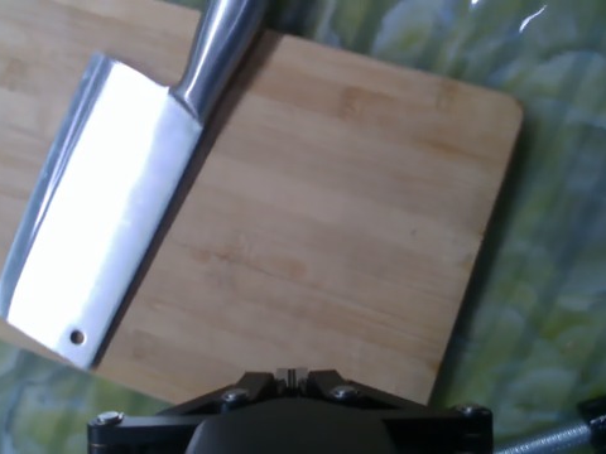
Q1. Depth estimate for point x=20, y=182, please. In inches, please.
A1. Roughly 13.7 in.

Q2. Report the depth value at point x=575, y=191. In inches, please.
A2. Its depth is about 12.6 in.

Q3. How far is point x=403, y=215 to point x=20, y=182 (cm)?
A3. Just about 23.1 cm.

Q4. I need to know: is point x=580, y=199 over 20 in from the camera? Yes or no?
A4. no

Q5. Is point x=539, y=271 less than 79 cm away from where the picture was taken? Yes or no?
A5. yes

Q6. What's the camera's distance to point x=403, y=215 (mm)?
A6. I'd estimate 318 mm.

